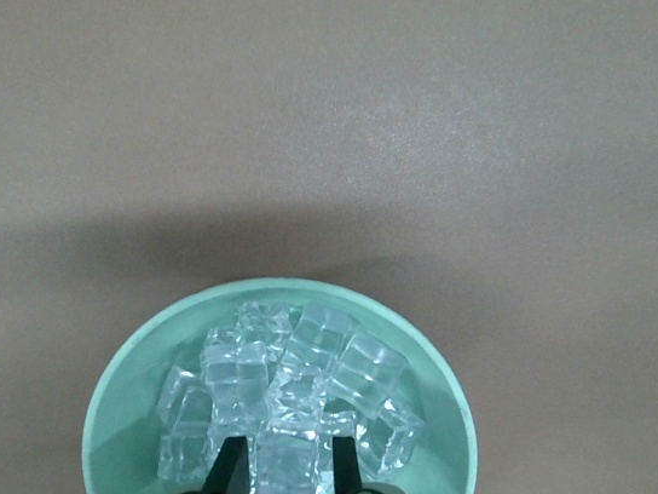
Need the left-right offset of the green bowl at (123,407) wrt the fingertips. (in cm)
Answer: 6.1 centimeters to the left.
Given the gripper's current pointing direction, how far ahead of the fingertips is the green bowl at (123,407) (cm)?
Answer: About 1.1 centimeters.
